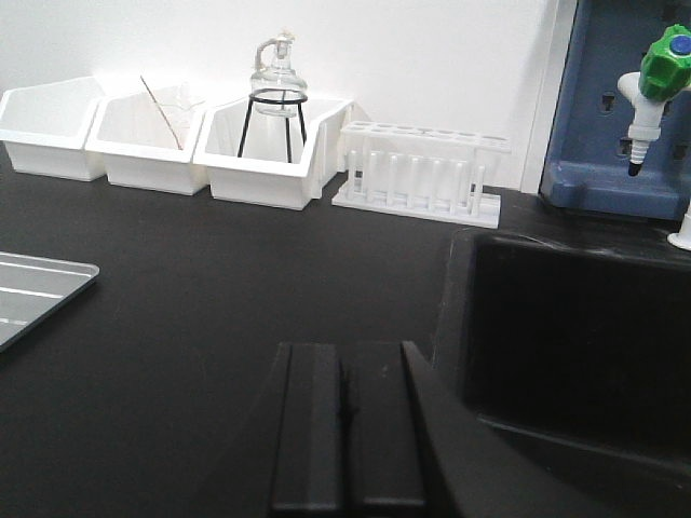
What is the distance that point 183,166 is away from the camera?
70.4 cm

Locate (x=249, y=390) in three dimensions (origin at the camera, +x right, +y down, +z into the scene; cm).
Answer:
(-6.9, 10.4, 38.1)

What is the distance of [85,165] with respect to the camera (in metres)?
0.754

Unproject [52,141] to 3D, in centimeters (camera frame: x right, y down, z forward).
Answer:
(-40.0, -14.0, 73.3)

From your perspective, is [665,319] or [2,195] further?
[2,195]

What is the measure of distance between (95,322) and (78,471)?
0.162m

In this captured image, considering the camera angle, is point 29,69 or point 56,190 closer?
point 56,190

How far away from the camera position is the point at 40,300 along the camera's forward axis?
18.43 inches

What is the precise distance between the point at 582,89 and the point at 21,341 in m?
0.706

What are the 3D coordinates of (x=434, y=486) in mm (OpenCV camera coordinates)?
(12, 34, 75)

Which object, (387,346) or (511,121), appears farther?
(511,121)

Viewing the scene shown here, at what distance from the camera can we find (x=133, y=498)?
29.8 cm

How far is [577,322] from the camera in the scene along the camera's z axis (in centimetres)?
61.4

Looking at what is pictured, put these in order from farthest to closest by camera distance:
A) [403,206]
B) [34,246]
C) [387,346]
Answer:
[403,206] > [34,246] > [387,346]

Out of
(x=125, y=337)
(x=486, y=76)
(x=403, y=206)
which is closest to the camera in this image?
(x=125, y=337)

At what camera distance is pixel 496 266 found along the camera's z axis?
59.5 centimetres

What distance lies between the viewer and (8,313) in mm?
449

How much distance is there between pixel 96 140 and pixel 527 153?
0.606 metres

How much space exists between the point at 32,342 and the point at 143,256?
15.9 cm

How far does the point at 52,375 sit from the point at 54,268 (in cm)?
16.6

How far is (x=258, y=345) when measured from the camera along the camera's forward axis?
1.408ft

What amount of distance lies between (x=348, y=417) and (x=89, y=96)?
0.952m

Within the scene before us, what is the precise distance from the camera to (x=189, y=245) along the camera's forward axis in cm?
59.1
